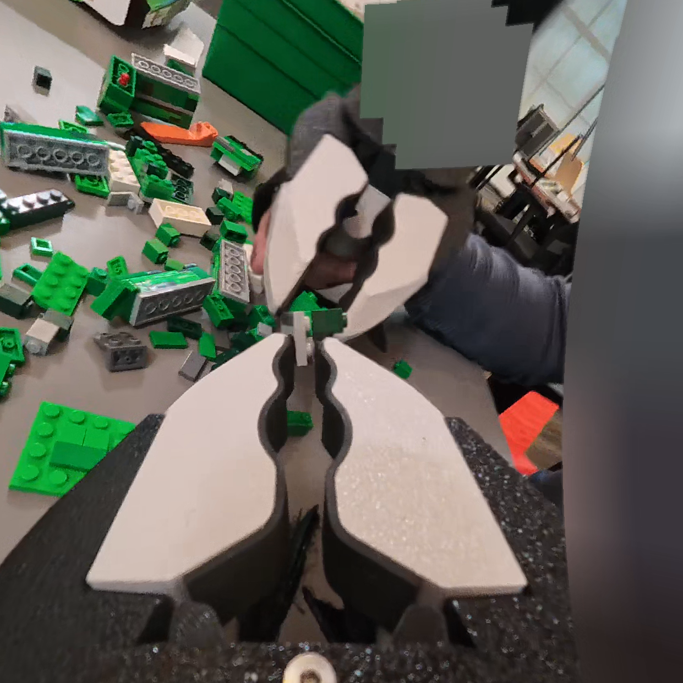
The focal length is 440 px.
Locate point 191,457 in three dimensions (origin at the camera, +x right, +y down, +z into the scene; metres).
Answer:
(-0.029, 0.023, 0.081)

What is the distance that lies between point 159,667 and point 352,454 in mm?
47

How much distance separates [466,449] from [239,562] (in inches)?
1.91

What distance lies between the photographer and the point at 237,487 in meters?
0.076

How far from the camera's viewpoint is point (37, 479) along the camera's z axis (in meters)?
0.126

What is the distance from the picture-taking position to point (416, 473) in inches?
3.21

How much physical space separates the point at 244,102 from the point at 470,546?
538 mm

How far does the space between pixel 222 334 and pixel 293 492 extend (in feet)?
0.293

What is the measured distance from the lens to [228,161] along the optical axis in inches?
13.80

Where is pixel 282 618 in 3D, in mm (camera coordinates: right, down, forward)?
(-21, 98, 147)

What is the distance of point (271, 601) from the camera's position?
149 millimetres

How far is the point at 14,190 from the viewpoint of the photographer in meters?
0.207

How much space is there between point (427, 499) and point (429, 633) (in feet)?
0.076

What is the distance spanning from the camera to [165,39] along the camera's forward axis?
493mm

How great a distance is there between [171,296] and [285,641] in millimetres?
151

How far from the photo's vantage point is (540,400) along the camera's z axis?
66.55 inches

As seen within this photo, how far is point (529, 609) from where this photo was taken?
6.1 centimetres

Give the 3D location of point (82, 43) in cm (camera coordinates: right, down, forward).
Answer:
(-21.1, -23.9, 36.2)
